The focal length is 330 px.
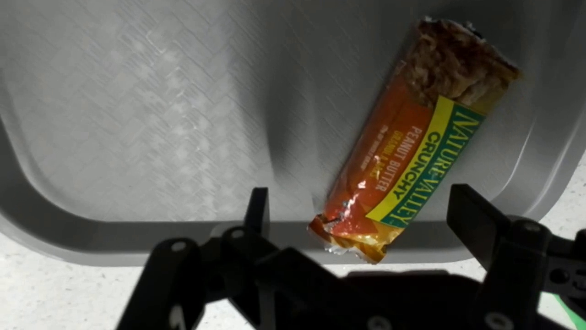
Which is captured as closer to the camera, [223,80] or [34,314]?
[223,80]

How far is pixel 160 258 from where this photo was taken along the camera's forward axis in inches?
3.92

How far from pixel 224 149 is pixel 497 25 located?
0.464 ft

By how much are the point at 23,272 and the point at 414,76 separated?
0.831 ft

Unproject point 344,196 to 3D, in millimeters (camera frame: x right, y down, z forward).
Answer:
(24, 18, 167)

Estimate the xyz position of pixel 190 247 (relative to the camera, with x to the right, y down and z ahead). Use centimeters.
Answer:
(-3.3, 2.7, 10.4)

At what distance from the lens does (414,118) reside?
0.475ft

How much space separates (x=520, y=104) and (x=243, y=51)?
141 mm

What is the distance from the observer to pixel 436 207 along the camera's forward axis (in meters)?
0.200

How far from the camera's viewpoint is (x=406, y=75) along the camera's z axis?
14.3 centimetres

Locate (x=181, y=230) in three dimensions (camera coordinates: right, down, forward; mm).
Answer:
(-66, 40, 191)

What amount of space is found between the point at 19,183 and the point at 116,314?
11.4 centimetres

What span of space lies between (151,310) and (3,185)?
14.4 cm

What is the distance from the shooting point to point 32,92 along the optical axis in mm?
154

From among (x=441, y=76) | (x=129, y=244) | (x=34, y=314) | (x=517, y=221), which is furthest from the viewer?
(x=34, y=314)

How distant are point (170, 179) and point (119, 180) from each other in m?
0.027

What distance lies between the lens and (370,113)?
0.167 m

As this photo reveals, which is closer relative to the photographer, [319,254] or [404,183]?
[404,183]

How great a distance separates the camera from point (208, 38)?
0.481 ft

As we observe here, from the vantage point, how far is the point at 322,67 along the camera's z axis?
155 mm

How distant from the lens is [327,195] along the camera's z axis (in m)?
0.190

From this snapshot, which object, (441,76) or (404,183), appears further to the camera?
(404,183)

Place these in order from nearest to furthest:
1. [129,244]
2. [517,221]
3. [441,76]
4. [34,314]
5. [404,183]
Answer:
[517,221]
[441,76]
[404,183]
[129,244]
[34,314]
